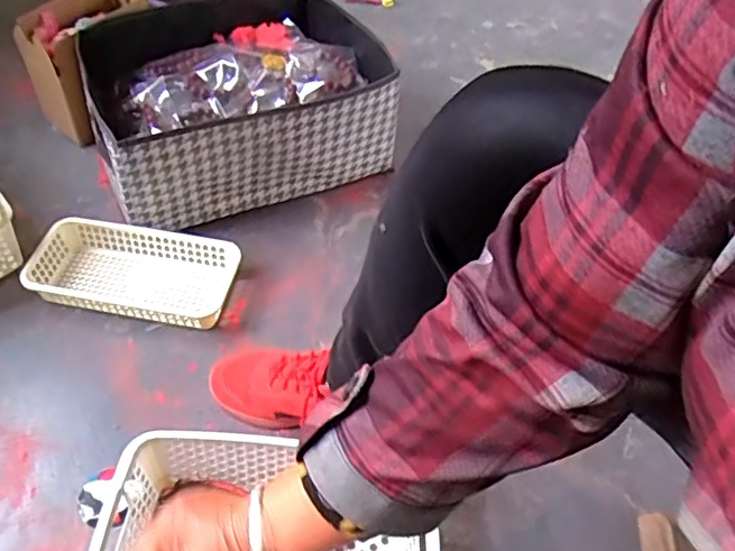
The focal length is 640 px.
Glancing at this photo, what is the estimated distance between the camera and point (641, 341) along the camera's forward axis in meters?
0.284

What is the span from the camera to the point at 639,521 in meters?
0.679

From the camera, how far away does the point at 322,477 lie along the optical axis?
38.1cm

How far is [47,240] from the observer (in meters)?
0.839

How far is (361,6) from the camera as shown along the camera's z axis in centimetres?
140.0

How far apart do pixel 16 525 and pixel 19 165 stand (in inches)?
23.15

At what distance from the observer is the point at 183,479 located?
658 mm

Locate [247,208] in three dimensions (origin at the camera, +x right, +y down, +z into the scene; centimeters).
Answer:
(-18.4, -10.3, 95.9)

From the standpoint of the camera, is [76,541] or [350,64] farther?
[350,64]

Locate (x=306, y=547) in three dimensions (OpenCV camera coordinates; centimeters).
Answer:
(-3.8, 16.6, 38.9)

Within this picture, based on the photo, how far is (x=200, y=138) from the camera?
79.4 centimetres

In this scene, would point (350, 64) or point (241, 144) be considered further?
point (350, 64)

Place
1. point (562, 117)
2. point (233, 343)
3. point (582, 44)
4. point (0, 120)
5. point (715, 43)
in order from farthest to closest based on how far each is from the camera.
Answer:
point (582, 44), point (0, 120), point (233, 343), point (562, 117), point (715, 43)

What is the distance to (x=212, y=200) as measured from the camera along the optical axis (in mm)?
898

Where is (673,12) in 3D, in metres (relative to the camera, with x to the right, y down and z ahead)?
(0.101, -0.087, 0.220)

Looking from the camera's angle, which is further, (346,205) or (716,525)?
(346,205)

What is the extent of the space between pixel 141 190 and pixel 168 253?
99 millimetres

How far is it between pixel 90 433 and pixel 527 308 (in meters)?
0.589

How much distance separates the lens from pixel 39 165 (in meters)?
0.988

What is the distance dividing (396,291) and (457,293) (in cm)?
16.0

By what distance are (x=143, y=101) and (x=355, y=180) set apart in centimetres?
34.0

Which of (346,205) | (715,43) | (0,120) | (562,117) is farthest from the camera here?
(0,120)

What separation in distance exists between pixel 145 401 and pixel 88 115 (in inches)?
20.96
